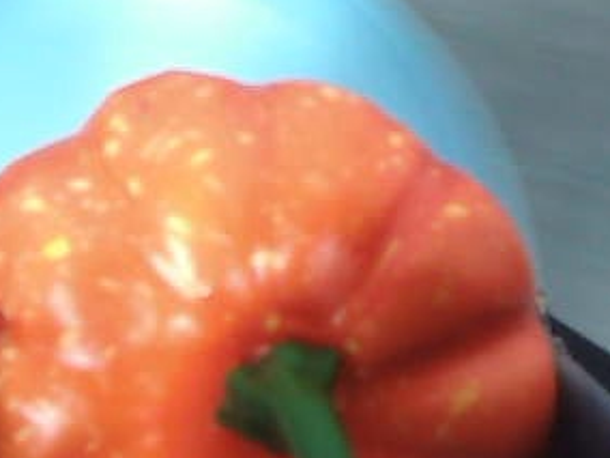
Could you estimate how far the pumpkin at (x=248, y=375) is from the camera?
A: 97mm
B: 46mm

A

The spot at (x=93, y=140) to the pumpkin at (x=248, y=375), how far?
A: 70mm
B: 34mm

B

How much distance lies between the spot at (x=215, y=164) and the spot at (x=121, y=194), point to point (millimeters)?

11mm

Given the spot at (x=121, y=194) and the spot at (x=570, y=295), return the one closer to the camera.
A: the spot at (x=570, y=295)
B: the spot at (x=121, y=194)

B

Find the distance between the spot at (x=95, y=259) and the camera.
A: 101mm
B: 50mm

A

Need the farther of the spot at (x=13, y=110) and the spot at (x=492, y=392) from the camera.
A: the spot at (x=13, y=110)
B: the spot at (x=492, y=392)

A

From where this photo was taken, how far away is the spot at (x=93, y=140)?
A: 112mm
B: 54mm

A

